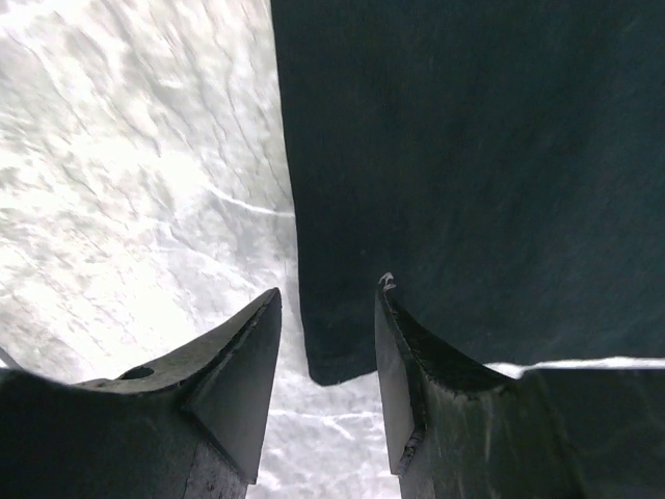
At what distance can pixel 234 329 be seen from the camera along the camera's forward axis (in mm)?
103

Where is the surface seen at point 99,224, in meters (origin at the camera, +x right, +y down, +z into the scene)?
(-0.086, -0.008, 0.143)

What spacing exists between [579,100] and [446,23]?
0.048m

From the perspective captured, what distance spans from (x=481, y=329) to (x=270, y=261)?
0.097 meters

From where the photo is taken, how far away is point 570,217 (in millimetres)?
146

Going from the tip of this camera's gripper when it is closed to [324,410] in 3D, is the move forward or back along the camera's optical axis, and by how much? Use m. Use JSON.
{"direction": "forward", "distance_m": 0.066}

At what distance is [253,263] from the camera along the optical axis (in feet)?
0.511

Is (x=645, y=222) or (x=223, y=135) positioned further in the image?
(x=645, y=222)

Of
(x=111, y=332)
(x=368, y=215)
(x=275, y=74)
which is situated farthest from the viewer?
(x=111, y=332)

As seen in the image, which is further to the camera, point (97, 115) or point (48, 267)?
point (48, 267)

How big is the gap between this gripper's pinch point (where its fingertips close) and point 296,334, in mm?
39

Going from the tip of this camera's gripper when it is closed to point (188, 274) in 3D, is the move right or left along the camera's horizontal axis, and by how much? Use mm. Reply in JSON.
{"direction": "left", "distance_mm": 54}

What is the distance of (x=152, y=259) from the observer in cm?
15.4

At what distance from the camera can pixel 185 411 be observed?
62 mm

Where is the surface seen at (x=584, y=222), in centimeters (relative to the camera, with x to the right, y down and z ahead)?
(8.9, -0.9, 14.8)

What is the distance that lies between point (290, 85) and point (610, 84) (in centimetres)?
9.4

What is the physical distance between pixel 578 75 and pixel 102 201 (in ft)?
0.510

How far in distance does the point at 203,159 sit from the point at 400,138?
6.3 cm

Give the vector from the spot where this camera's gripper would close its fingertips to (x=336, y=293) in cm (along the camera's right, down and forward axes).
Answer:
(0.3, 0.0, 1.5)

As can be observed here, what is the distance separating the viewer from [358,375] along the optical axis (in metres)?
0.194

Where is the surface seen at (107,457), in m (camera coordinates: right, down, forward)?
(-0.028, 0.025, 0.048)

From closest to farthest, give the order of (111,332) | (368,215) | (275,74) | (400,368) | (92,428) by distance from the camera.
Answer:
(92,428) < (400,368) < (275,74) < (368,215) < (111,332)

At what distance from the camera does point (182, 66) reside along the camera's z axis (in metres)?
0.113

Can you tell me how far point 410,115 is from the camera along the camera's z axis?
12.3 cm

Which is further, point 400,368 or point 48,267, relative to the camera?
point 48,267

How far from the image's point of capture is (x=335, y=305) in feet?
0.550

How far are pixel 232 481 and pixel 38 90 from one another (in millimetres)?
118
